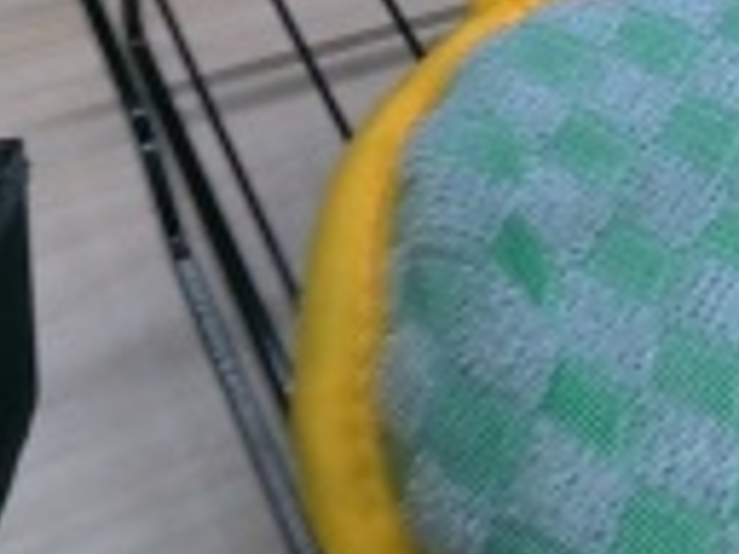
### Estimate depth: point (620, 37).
17.0 cm

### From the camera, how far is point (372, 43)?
24.8 cm

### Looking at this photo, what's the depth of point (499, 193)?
15.4 cm

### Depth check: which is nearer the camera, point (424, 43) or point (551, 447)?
Point (551, 447)

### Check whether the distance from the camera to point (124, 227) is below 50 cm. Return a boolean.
True

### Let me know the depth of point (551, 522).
13.7 cm

